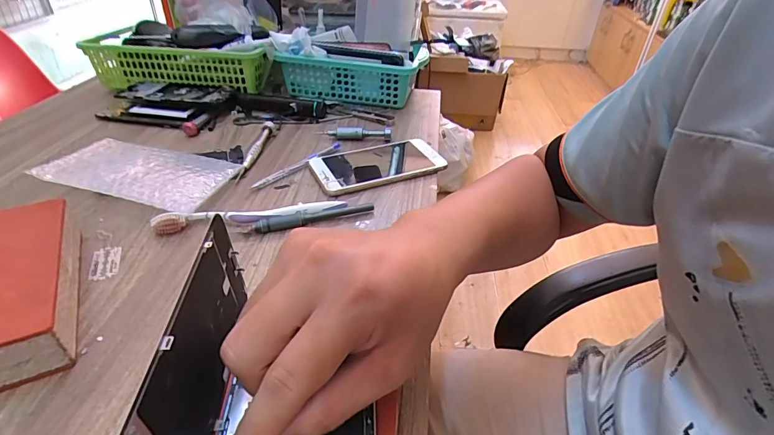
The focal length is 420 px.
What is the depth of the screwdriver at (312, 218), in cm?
40.8
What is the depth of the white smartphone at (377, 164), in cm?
49.9
